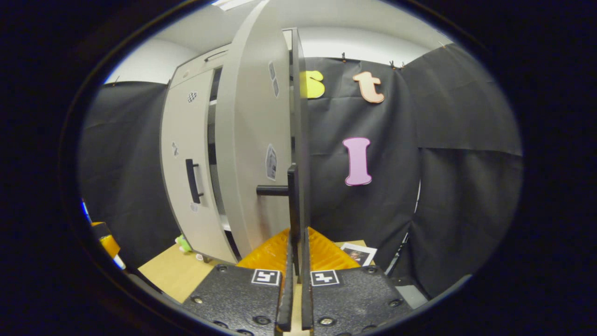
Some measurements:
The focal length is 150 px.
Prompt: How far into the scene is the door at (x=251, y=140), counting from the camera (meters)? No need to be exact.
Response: 0.12 m

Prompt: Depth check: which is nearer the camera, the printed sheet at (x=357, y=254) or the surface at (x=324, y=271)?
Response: the surface at (x=324, y=271)

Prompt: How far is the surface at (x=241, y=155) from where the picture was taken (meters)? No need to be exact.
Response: 0.10 m

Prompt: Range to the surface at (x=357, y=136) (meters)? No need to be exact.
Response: 0.83 m

